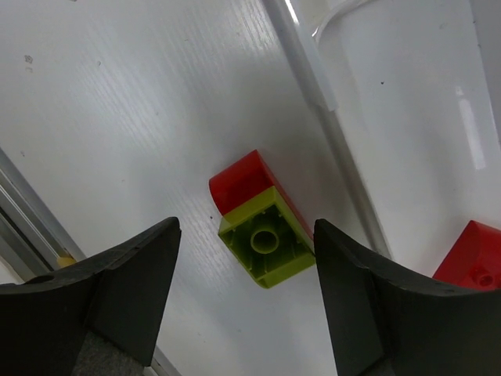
For the small red plastic brick at (472, 264), what's the left/right correction for the gripper? Answer: 0.12 meters to the right
distance camera the small red plastic brick at (472, 264) Answer: around 0.17 meters
